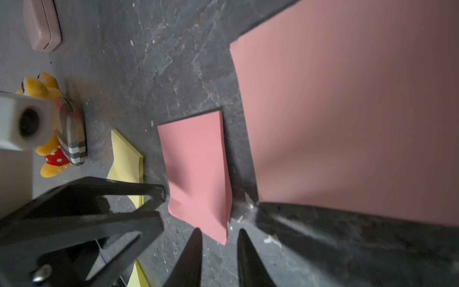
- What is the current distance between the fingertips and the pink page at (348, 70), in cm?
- Estimated at 9.5 cm.
